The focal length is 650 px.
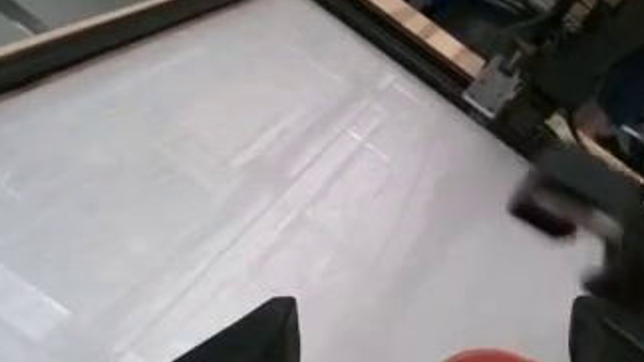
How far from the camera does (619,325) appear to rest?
8.8cm

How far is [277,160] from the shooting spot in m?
0.630

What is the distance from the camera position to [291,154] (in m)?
0.647

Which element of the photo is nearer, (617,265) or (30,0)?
(617,265)

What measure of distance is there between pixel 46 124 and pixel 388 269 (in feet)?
1.023

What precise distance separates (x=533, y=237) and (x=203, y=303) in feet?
1.406

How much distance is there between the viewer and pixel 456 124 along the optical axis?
84.2 centimetres

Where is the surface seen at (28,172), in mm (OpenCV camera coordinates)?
(-214, -6, 493)

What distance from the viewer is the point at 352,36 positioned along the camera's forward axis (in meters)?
0.884

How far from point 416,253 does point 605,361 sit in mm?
540

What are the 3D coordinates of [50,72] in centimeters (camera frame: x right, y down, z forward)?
(-23.0, -9.1, 57.5)

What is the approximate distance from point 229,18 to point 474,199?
353mm

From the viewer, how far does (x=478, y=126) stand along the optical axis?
0.872 meters

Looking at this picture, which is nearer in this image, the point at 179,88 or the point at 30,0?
the point at 179,88

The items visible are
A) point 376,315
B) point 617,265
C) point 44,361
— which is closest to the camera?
point 617,265

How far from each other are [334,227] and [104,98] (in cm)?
23.3

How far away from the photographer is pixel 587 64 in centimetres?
68.5

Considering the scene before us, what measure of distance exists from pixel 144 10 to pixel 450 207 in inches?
14.91

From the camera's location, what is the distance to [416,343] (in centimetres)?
53.9

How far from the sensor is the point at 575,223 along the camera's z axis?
0.784 feet

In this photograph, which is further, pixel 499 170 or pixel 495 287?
pixel 499 170

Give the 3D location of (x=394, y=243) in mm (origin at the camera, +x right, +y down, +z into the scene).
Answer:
(71, 61, 620)

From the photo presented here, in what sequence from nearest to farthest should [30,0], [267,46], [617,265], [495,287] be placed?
[617,265] → [495,287] → [267,46] → [30,0]
